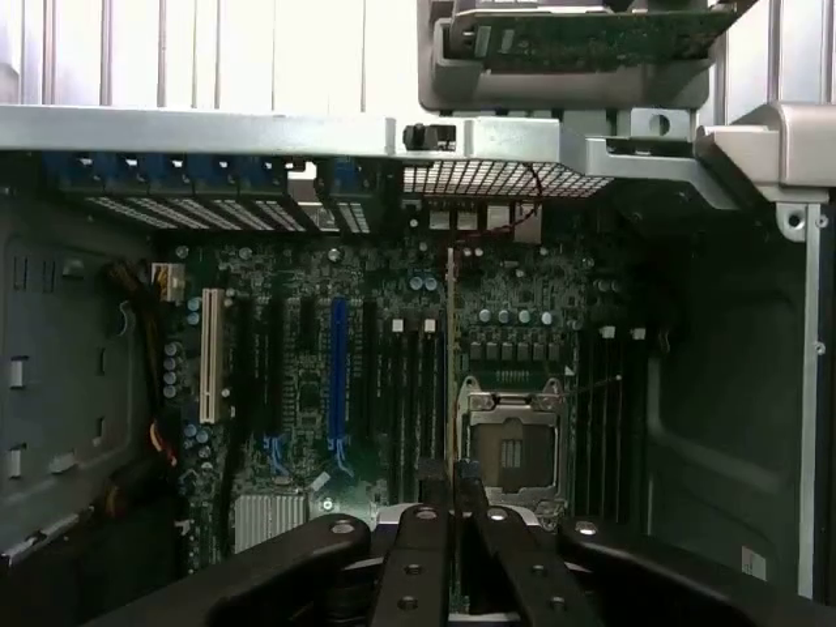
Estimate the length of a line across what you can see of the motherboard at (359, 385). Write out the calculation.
Actual size ≈ 27.6 cm
Opposite edges: (167, 409), (577, 358)
Size in pixels = √((577 - 167)² + (409 - 358)²) = 413 px
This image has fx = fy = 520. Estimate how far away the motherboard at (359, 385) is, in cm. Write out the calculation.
Depth = focal length · actual size / size in pixels = 520 · 27.6 / 413 = 34.8 cm
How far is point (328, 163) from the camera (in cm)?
21.9
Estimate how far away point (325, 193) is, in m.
0.238
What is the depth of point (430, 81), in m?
0.354
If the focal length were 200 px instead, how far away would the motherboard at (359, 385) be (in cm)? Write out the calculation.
Depth = focal length · actual size / size in pixels = 200 · 27.6 / 413 = 13.4 cm
